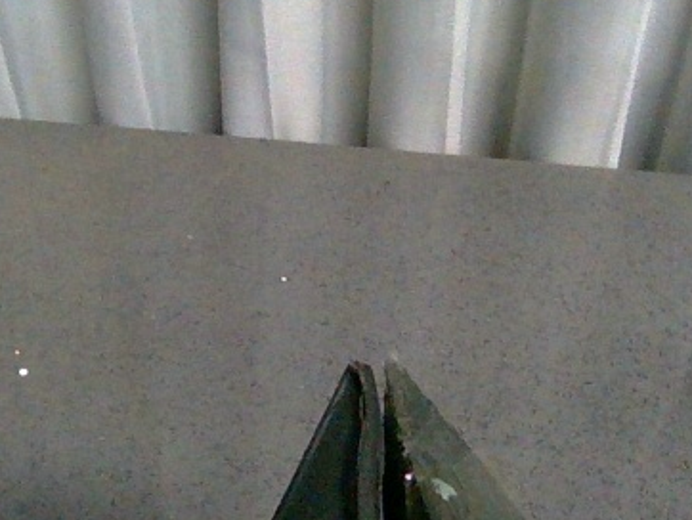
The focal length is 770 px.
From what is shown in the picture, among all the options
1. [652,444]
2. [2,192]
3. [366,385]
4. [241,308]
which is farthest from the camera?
[2,192]

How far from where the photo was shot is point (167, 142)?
695 mm

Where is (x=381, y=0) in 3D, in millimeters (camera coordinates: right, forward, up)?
(28, 611, 209)

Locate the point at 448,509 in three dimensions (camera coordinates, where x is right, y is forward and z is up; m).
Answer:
(0.009, 0.072, -0.023)

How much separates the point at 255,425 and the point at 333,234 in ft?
0.66

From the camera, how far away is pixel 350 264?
539mm

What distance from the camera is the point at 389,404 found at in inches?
3.51

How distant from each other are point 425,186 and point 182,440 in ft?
1.07

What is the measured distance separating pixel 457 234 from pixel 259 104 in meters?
0.21

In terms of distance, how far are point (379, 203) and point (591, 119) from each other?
19.4 cm

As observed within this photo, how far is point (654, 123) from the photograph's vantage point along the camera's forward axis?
0.67 m

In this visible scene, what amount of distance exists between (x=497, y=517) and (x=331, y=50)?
2.017 ft

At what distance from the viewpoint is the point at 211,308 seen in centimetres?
49.1

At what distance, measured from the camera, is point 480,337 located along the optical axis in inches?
18.78

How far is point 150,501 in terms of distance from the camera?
1.195 feet

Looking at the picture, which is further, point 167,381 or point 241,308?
point 241,308

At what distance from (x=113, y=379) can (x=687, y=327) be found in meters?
0.35

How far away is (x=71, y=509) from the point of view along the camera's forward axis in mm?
358

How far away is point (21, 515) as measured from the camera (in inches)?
13.90

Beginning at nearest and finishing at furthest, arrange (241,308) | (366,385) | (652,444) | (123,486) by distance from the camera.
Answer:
(366,385), (123,486), (652,444), (241,308)

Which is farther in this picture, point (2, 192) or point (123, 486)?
point (2, 192)

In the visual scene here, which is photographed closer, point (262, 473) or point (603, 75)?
point (262, 473)

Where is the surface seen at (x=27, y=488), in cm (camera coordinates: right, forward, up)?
(-15.5, 36.7, -11.1)
